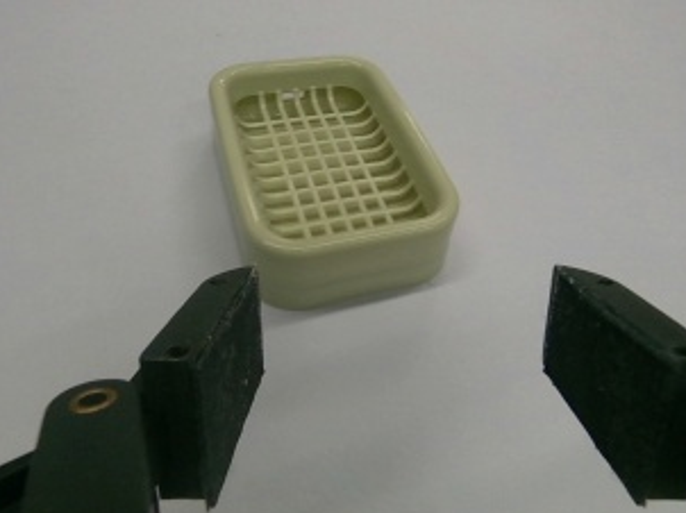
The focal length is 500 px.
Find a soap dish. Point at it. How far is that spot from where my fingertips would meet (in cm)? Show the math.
Where the fingertips would meet: pixel (394, 305), depth ≈ 11.4 cm
Soap dish: pixel (335, 175), depth ≈ 21.9 cm
Forward = object depth - fingertip depth = 21.9 - 11.4 = 10.5 cm
Right of the fingertips ≈ -1.7 cm
Down from the fingertips ≈ -5.1 cm
Straight-line distance = √(forward² + right² + down²) = √(10.5² + (-1.7)² + (-5.1)²) = 11.8 cm
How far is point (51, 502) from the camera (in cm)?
5.1
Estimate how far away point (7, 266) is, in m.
0.194
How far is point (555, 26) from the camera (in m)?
0.357
